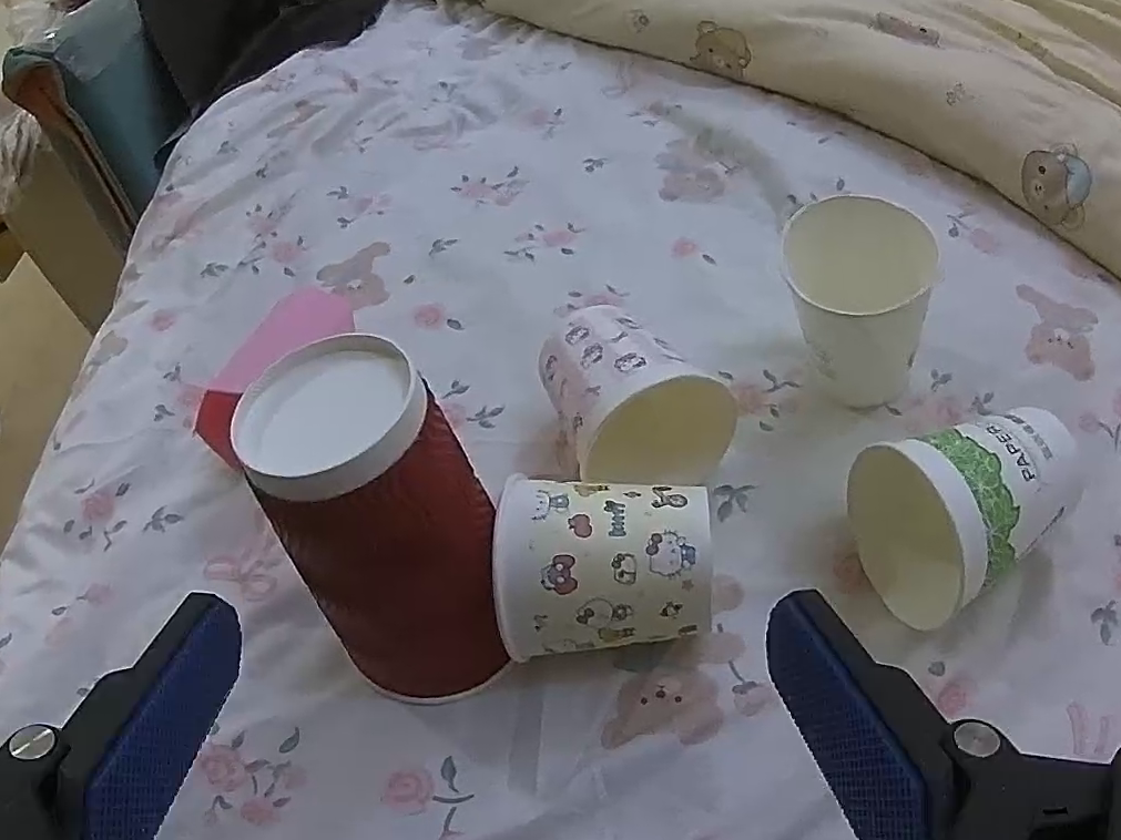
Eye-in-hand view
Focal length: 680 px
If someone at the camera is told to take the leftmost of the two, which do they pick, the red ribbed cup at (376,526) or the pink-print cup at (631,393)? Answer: The red ribbed cup
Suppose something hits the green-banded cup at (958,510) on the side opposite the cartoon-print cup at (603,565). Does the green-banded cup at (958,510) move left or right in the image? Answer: Left
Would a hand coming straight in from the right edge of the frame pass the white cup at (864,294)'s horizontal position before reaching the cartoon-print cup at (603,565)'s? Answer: Yes
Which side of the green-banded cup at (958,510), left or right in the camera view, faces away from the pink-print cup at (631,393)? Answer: Right
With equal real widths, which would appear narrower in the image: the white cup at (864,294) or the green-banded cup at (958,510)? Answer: The white cup
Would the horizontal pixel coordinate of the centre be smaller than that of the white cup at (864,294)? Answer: Yes
